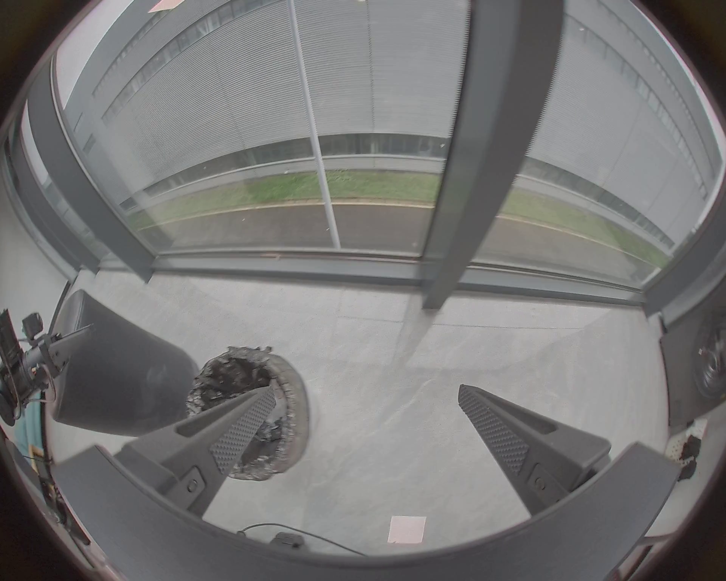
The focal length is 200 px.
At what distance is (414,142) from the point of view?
34.0 cm

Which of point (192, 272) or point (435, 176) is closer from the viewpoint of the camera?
point (435, 176)

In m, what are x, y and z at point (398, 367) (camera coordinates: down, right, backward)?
(0.209, 0.099, -0.520)

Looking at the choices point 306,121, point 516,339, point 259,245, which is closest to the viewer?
point 306,121

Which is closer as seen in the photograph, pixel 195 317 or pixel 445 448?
pixel 445 448

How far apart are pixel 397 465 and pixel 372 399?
0.187 m

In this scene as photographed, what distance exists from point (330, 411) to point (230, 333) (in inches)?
16.91

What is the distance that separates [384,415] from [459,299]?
42.1cm

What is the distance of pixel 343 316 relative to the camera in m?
0.606

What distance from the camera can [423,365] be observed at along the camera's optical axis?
0.516m

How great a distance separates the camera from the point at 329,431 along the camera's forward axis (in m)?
0.444

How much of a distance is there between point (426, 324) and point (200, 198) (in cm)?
83.1

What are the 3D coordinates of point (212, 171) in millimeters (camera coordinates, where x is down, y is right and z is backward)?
(-336, -420, -412)

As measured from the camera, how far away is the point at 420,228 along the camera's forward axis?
0.536 m

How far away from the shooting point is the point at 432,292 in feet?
1.665

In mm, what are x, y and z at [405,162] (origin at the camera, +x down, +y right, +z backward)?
(-285, 95, -380)

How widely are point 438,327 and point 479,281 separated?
0.208m

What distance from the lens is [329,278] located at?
0.656m

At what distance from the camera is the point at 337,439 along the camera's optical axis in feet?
1.420

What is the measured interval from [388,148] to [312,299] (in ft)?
1.602

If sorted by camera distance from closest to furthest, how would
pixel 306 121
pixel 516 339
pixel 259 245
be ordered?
pixel 306 121 < pixel 516 339 < pixel 259 245

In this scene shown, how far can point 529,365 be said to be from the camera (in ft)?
1.560
